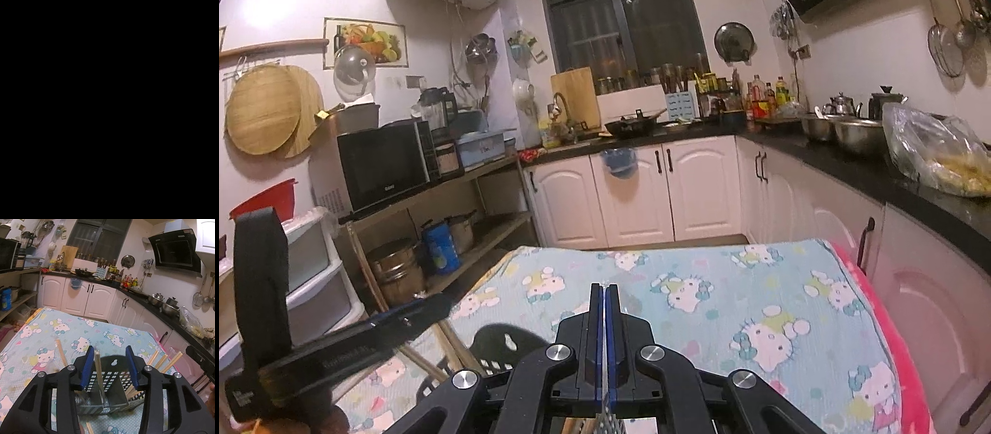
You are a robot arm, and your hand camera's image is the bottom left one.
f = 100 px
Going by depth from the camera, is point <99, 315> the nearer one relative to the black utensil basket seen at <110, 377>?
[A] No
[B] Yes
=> [A] No
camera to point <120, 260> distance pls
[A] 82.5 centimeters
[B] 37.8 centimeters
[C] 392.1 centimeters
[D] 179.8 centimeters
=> [D] 179.8 centimeters
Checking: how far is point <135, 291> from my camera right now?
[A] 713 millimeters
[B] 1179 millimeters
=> [B] 1179 millimeters
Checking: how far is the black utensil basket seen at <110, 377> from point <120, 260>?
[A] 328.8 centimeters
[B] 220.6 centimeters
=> [B] 220.6 centimeters
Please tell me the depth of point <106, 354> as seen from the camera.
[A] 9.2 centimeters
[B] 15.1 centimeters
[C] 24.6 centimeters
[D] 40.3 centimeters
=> [D] 40.3 centimeters
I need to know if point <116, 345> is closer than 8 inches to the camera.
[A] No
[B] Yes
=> [A] No
